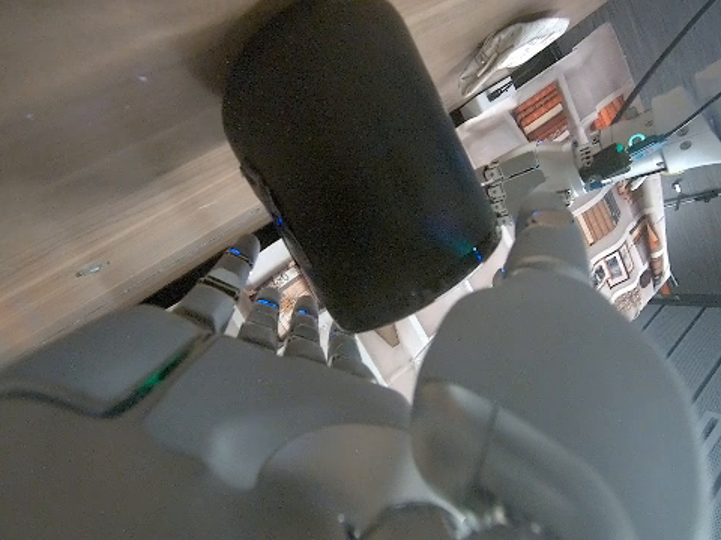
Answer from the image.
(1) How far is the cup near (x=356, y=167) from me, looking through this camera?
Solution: 12.3 cm or so.
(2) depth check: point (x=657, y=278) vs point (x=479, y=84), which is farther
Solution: Point (x=657, y=278), by depth.
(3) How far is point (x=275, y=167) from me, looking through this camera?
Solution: 13.3 cm or so.
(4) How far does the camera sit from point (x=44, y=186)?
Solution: The camera is 13.9 cm from point (x=44, y=186).
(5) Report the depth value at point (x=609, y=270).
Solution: 105.4 cm, roughly.
